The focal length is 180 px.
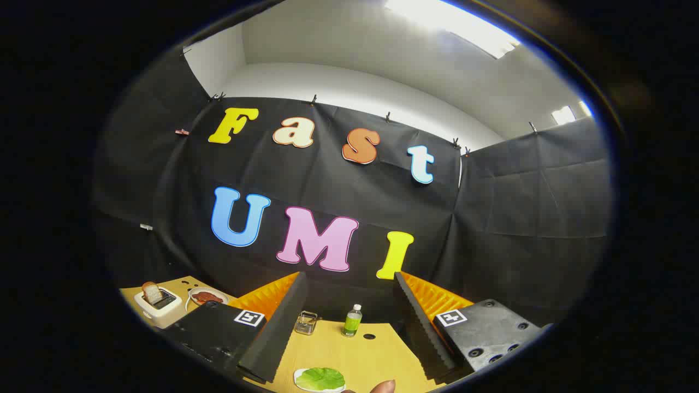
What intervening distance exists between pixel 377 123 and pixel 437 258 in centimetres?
103.1

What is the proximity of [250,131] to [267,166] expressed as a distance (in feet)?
0.987

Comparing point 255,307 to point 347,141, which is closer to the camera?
point 255,307

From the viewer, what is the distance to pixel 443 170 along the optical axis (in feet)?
3.459

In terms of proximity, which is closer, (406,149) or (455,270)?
(455,270)

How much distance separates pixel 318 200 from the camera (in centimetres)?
86.1

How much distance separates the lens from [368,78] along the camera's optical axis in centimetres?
145.8

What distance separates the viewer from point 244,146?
81.8 centimetres

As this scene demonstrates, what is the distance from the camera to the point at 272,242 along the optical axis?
2.553 ft

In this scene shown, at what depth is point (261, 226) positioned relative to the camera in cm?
77.8

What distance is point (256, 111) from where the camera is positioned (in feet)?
2.852

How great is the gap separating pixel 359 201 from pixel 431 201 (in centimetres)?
44.4

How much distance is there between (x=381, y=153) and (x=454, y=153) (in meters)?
0.594

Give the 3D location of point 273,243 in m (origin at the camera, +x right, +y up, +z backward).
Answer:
(-0.385, -0.219, -0.777)

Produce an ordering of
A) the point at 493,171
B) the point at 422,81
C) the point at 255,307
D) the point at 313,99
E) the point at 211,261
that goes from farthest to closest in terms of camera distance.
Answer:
the point at 422,81
the point at 313,99
the point at 493,171
the point at 211,261
the point at 255,307

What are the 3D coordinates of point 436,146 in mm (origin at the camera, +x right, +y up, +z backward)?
(566, 457, -1085)

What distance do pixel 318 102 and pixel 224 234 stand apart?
1.086 m

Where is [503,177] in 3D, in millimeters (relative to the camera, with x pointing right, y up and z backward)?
(826, 169, -725)

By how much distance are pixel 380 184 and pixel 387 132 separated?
0.400 m

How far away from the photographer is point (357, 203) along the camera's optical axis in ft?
2.956

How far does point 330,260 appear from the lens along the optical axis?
824 millimetres

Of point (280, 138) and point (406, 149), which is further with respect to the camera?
point (406, 149)

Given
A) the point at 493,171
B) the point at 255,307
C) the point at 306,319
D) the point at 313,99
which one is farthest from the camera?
the point at 313,99
